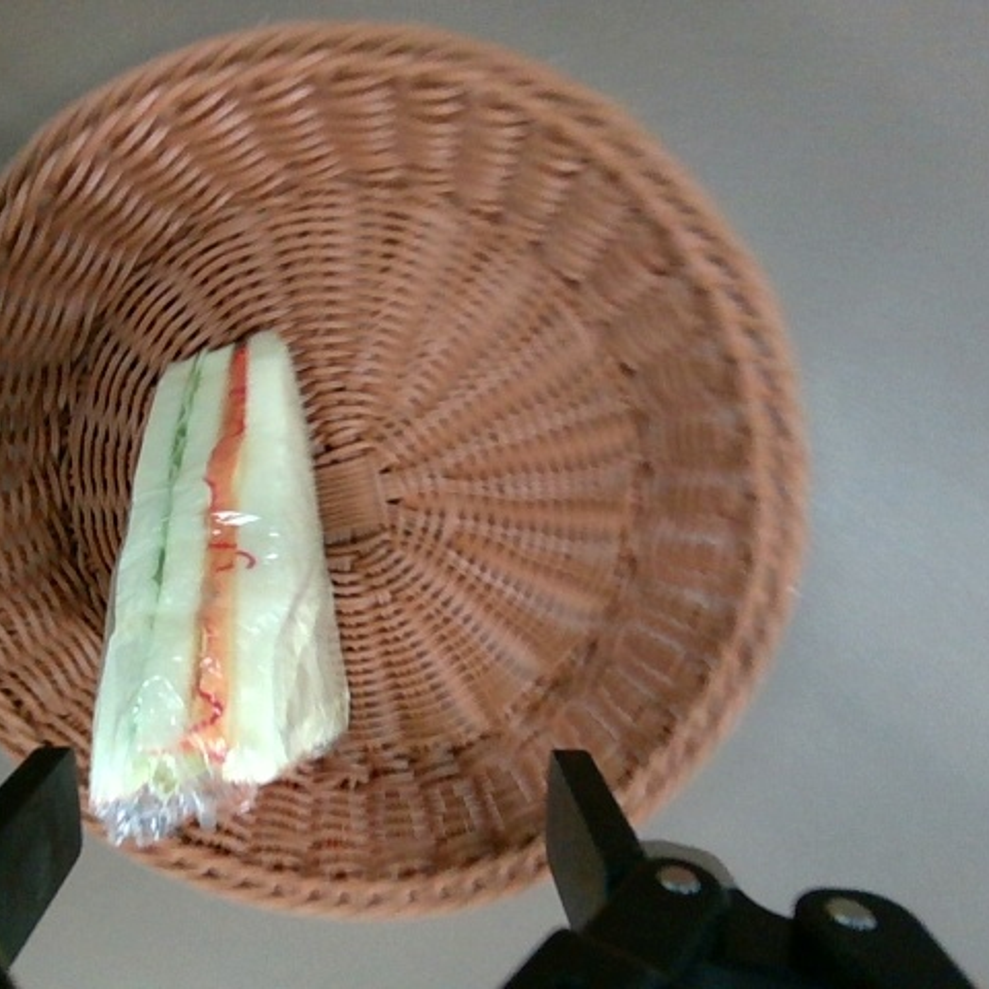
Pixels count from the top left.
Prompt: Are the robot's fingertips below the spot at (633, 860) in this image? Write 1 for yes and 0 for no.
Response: 0

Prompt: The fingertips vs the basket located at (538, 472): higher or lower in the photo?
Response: lower

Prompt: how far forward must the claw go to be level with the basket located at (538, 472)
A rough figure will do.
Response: about 133 millimeters

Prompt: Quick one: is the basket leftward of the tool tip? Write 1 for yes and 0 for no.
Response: 0

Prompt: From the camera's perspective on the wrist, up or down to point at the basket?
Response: up

